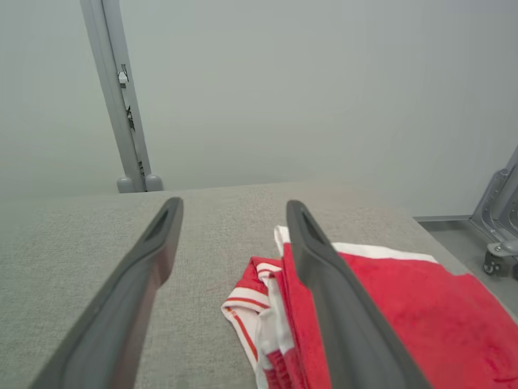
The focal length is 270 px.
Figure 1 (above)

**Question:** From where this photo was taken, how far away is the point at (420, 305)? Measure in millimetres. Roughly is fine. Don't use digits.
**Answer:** One hundred ninety-nine millimetres

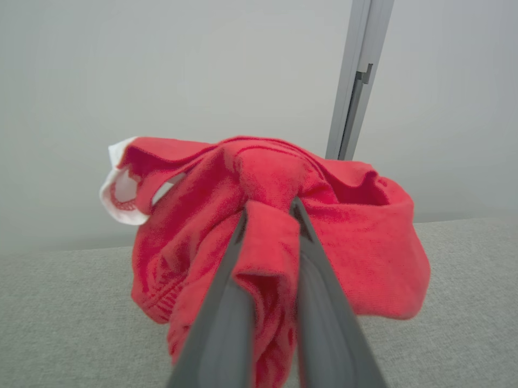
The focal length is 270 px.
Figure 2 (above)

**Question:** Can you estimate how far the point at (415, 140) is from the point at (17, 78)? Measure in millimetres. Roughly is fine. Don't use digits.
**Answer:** Seven hundred twenty-six millimetres

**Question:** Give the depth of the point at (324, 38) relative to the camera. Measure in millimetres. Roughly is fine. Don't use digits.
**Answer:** Four hundred fourteen millimetres

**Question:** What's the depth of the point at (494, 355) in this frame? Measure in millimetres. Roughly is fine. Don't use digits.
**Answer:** One hundred eighty-five millimetres

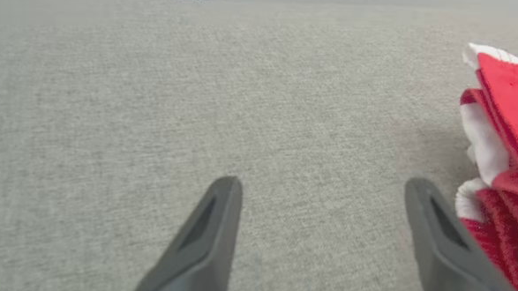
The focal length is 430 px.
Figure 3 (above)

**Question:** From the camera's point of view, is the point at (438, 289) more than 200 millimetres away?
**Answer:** No

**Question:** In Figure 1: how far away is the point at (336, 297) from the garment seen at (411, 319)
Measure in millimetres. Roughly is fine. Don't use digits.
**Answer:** One hundred sixty millimetres

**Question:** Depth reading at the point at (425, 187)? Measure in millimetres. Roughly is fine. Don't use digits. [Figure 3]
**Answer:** Ninety-three millimetres

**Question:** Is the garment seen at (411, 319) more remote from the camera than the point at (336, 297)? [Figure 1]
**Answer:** Yes

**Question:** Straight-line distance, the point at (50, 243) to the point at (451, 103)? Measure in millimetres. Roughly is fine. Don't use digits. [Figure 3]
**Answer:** One hundred ninety-five millimetres

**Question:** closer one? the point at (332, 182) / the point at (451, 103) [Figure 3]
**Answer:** The point at (332, 182)

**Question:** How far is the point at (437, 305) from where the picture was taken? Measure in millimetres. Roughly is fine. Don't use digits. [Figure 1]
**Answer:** One hundred ninety-nine millimetres

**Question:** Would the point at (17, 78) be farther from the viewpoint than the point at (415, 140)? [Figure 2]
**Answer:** No

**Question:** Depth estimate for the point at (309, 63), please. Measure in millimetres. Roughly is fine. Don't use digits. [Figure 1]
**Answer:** Five hundred ninety-two millimetres

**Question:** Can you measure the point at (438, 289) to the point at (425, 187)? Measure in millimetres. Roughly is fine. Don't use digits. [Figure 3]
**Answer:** Twenty-five millimetres

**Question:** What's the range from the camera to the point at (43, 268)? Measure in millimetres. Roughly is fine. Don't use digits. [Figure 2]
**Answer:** Two hundred seventy-six millimetres

